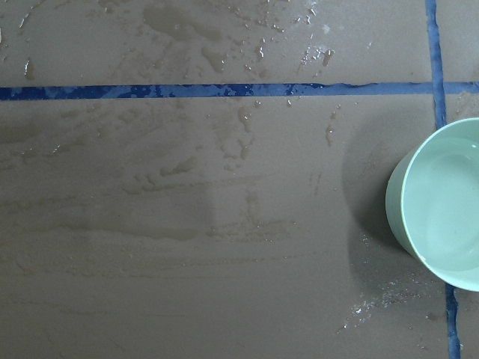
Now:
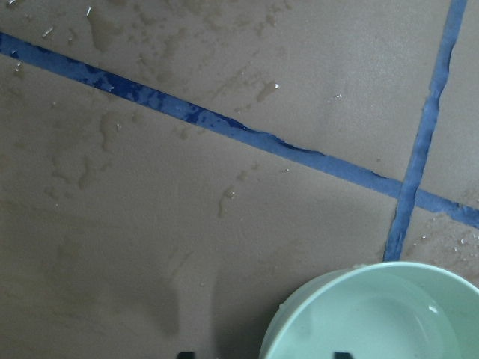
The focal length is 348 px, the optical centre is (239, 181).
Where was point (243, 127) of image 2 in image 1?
[322, 85]
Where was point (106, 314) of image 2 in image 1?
[288, 226]
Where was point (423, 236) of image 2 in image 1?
[457, 111]
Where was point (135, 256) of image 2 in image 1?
[290, 187]
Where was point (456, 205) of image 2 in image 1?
[471, 83]
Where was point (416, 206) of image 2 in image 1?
[446, 93]
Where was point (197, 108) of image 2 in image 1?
[290, 85]
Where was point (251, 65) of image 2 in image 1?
[311, 45]
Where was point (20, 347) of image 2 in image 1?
[248, 261]
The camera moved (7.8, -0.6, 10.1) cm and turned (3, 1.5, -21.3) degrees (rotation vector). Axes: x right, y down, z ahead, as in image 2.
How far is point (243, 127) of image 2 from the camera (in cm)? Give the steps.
In image 1: (322, 85)
Lens distortion: small
With the camera's turn undone = (322, 85) rotated by (-3, -1.5, 21.3) degrees = (337, 139)
Shift in x = 337 - 243 = 94 px
Pixels from centre = 337 - 239 = 98 px
Depth = (focal length * move right - pixels from centre * move ahead) / shift = (348 * 7.8 - 98 * 10.1) / 94 = (2714.4 - 989.8) / 94 = 1724.6 / 94 = 18.3 cm
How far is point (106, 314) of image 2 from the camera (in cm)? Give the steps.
In image 1: (288, 226)
Lens distortion: small
With the camera's turn undone = (288, 226) rotated by (-3, -1.5, 21.3) degrees = (256, 257)
Shift in x = 256 - 106 = 150 px
Pixels from centre = 256 - 239 = 17 px
Depth = (focal length * move right - pixels from centre * move ahead) / shift = (348 * 7.8 - 17 * 10.1) / 150 = (2714.4 - 171.7) / 150 = 2542.7 / 150 = 17.0 cm
